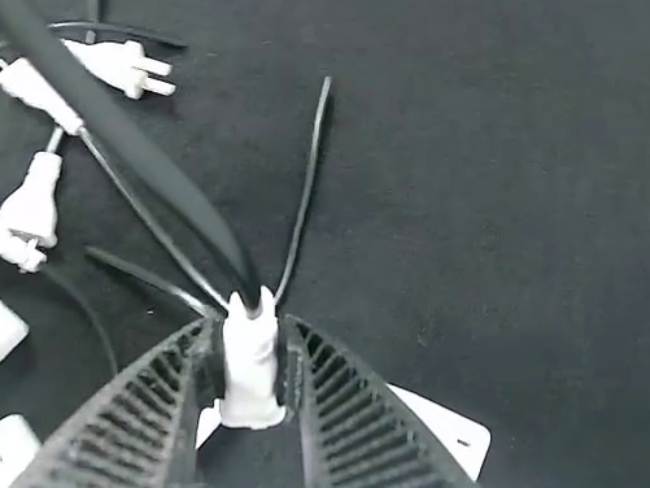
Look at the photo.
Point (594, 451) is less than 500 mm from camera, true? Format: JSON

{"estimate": true}

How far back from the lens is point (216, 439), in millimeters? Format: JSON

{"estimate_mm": 224}

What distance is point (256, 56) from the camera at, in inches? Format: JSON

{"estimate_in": 10.8}

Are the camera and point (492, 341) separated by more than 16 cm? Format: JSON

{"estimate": true}

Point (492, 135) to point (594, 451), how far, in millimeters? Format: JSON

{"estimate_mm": 143}

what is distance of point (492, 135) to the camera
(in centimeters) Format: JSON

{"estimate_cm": 28.2}

